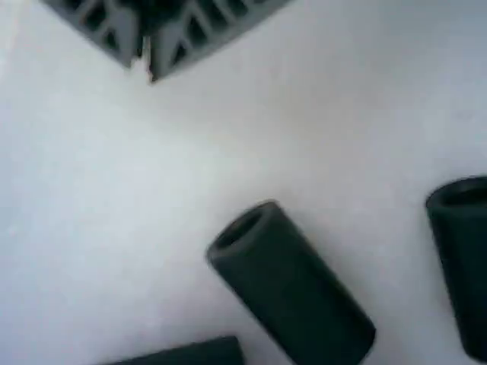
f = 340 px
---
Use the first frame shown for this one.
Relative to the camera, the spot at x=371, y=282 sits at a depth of 16.6 cm.
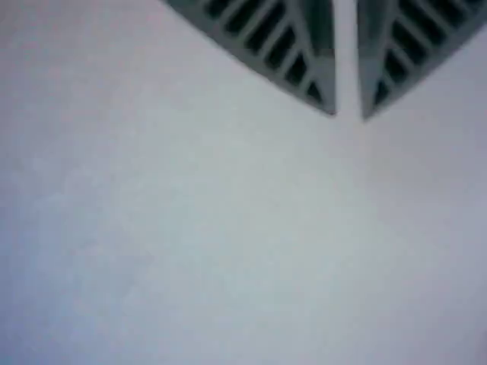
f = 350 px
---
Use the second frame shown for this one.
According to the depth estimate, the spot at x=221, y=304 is 20.7 cm from the camera.
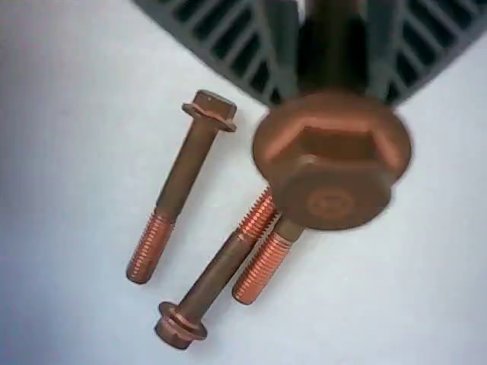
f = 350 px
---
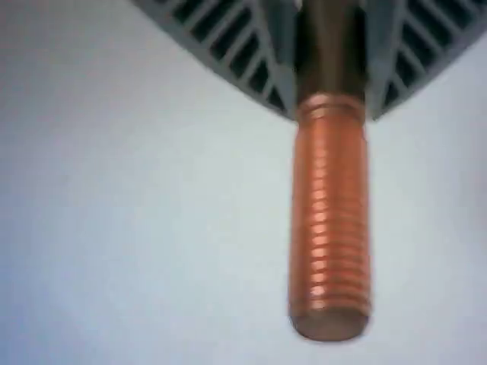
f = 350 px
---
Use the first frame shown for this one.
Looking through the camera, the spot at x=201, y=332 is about 15.5 cm away.
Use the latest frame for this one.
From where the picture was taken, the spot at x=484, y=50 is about 17.4 cm away.
